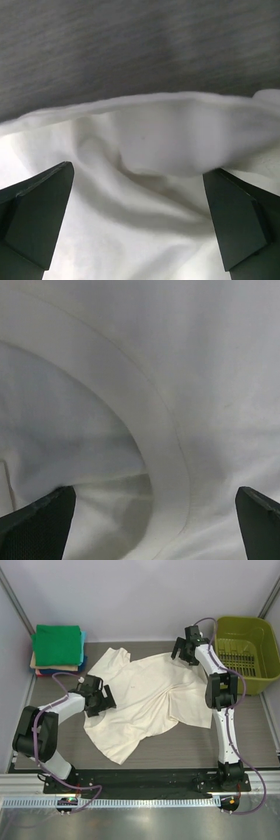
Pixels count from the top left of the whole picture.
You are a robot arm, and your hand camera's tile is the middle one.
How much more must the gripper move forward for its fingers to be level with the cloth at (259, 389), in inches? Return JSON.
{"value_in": 1.8}
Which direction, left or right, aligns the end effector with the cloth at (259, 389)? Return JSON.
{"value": "right"}
